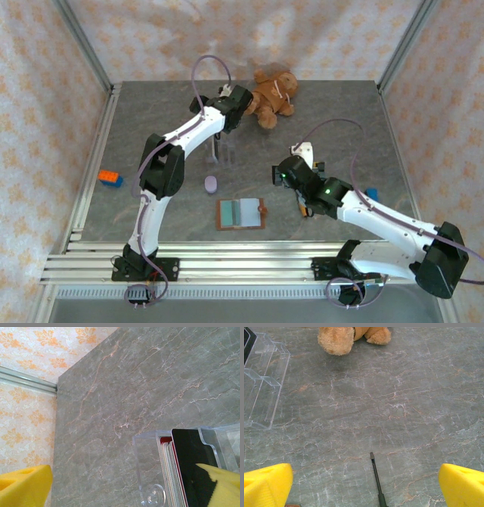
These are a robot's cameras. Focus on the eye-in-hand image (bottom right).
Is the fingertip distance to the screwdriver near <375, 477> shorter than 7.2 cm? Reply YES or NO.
NO
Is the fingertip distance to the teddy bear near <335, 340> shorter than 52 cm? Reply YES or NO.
YES
